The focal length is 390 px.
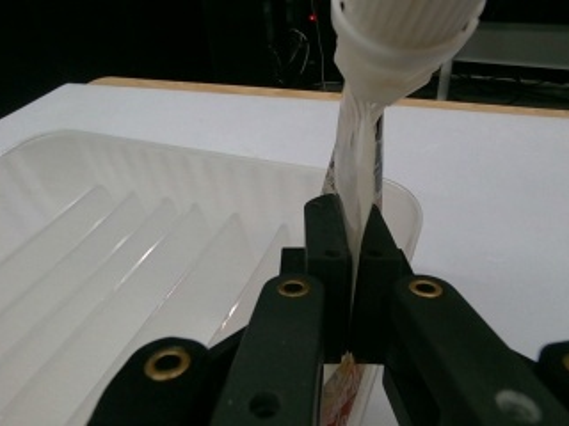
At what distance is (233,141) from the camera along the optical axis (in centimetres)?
38.5

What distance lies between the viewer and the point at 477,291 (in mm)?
221

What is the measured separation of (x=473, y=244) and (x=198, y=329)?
0.588 feet

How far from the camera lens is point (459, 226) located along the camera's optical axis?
26.0cm

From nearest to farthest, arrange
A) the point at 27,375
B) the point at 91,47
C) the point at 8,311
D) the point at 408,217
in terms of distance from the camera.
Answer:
the point at 408,217, the point at 27,375, the point at 8,311, the point at 91,47

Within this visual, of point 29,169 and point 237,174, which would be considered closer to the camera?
point 237,174

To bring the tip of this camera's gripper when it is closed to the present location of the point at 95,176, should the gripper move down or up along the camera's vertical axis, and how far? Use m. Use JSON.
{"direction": "up", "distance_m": 0.029}

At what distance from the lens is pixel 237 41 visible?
4.771 ft

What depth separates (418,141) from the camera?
345 mm

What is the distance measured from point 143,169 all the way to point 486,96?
5.972ft

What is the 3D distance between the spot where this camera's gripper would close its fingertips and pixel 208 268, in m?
0.109

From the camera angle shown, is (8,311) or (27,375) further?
(8,311)

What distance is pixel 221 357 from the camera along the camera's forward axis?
2.55 inches

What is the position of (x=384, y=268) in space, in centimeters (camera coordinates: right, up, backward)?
(2.1, -1.2, -7.9)

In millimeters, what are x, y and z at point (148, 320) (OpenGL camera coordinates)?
(-70, -56, -204)

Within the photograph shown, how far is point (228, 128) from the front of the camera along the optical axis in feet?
1.335

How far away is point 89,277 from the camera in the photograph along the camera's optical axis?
223mm

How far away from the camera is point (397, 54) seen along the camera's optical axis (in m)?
0.070

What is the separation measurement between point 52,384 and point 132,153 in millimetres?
122

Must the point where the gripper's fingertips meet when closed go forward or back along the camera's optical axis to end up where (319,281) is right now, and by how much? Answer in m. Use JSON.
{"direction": "back", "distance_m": 0.037}

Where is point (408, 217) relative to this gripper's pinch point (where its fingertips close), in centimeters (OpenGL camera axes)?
(3.4, 0.5, -3.6)

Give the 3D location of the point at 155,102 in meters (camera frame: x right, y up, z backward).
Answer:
(-0.157, 0.136, -0.479)

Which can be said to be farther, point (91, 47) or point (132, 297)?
point (91, 47)

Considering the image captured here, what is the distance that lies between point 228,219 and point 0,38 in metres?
1.151

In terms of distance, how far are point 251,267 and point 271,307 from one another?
13.7 cm

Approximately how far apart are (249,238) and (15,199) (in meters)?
0.142

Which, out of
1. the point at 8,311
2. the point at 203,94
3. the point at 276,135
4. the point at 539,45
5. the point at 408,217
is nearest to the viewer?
the point at 408,217
